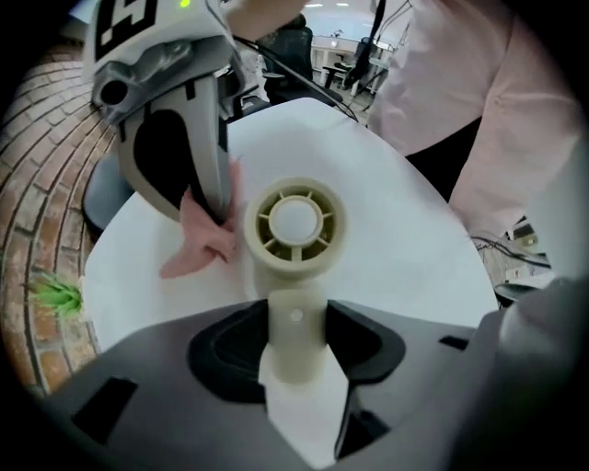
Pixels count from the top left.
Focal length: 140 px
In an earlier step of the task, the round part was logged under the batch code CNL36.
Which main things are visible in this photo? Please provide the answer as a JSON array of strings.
["white table", "round cream-coloured part with spokes", "pink cloth-like item", "grey and black grippers", "green plant", "brick-patterned surface", "office chair", "person in a light pink top"]
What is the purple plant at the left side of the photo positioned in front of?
The plant is green; a brick-patterned surface.
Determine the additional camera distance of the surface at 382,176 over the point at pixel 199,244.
~7.6 centimeters
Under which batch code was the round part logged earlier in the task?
The round part was logged under the batch code CNL36.
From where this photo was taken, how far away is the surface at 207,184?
~8.3 centimeters
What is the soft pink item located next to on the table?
The soft pink item is next to the round, cream-coloured part with spokes.
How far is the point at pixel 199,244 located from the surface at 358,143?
~23.8 centimeters
